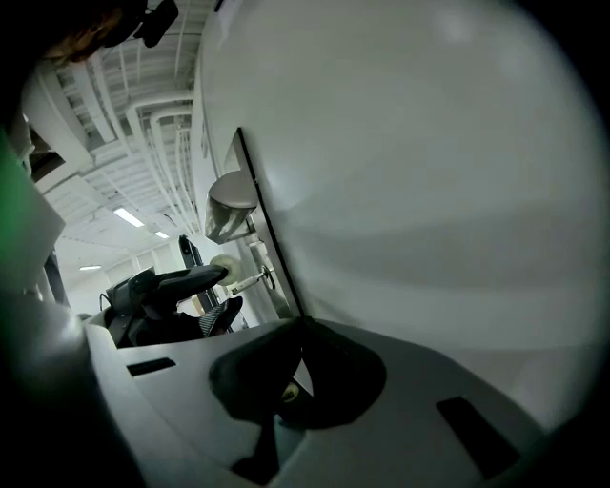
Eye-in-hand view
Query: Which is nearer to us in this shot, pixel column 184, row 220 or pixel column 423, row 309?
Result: pixel column 423, row 309
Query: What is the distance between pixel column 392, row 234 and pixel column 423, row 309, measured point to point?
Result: roughly 1.9 in
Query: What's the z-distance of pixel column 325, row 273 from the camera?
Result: roughly 4.8 in
